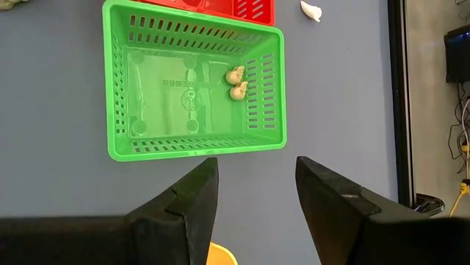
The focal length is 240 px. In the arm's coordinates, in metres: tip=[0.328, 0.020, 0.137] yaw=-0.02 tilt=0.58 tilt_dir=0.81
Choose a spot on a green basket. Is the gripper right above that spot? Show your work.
Green basket: at (192, 87)
Where the gripper would land: (185, 158)
Offset right in the picture ≈ 0.006 m
Offset up in the picture ≈ 0.072 m
Picture right, in the arm's axes = (cos(yaw), sin(yaw)) = (cos(-0.02), sin(-0.02)) = (1.000, -0.020)
Picture up, in the arm's axes = (-sin(yaw), cos(yaw)) = (0.020, 1.000)
Move = offset right × picture right + offset up × picture up = 0.006 × (1.000, -0.020) + 0.072 × (0.020, 1.000) = (0.007, 0.072) m
New position = tip + move = (0.328, 0.020) + (0.007, 0.072) = (0.335, 0.092) m
Distance to move = √(0.007² + 0.072²) = 0.072 m
Lined up (within 0.02 m)? 0.072 ≥ 0.02, so no
